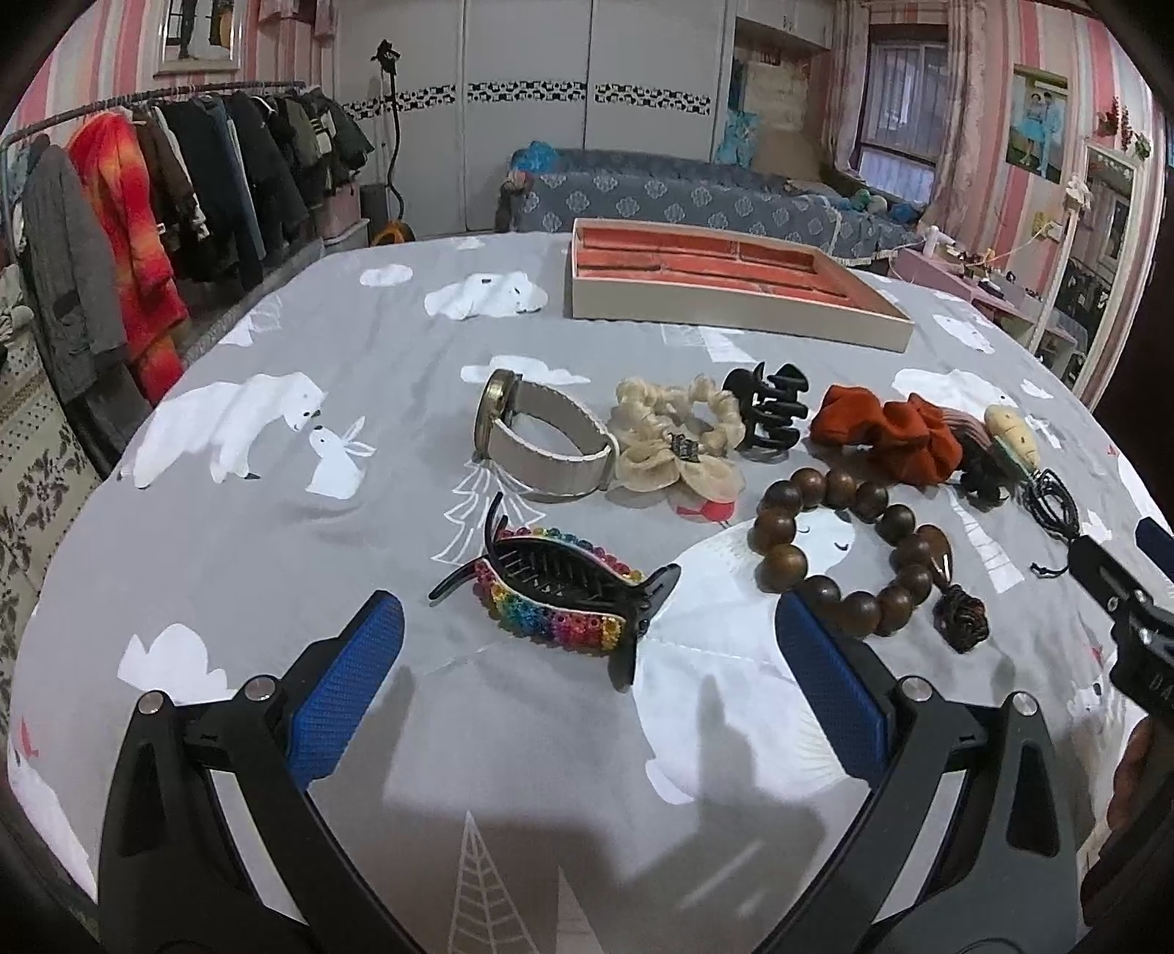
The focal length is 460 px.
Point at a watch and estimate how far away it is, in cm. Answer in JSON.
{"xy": [564, 475], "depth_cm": 19.7}
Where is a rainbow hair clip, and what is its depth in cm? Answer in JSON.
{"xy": [556, 588], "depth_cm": 15.5}
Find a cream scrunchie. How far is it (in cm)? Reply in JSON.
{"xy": [719, 478], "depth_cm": 20.4}
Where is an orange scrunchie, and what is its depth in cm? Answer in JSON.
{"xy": [915, 448], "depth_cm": 20.1}
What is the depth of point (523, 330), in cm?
33.2
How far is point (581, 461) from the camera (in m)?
0.195
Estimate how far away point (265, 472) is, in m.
0.206
